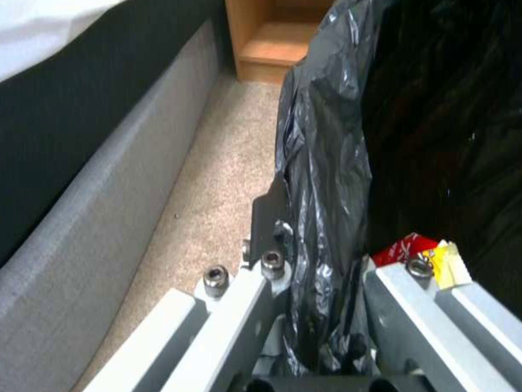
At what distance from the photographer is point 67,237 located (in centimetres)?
36.9

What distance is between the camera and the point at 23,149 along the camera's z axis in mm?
329

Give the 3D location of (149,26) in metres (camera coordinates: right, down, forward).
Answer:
(-0.198, -0.226, 0.485)

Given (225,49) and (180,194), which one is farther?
(225,49)

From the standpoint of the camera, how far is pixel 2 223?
1.059ft

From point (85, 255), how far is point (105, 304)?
8.4cm

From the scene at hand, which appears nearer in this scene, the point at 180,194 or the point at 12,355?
the point at 12,355

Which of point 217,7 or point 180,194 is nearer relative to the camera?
point 180,194

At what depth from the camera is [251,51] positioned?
0.813 m

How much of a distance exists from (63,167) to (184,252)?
226mm

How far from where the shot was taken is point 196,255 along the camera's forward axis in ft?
1.689

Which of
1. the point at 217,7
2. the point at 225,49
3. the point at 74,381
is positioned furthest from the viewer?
the point at 225,49

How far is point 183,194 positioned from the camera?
2.016 ft

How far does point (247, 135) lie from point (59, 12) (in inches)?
16.93

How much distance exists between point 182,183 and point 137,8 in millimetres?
282

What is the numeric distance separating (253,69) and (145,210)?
47.2 cm

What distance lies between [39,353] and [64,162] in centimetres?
19.3

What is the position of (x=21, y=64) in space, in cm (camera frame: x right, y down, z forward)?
(-27.1, -11.2, 30.5)

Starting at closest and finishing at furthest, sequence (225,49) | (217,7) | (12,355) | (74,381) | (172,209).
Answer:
1. (12,355)
2. (74,381)
3. (172,209)
4. (217,7)
5. (225,49)

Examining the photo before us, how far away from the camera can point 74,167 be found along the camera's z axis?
1.309 feet

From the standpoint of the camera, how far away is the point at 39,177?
353mm

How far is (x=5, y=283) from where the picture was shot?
1.055ft

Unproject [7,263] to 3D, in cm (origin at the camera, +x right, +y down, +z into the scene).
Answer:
(-31.2, 6.2, 33.1)
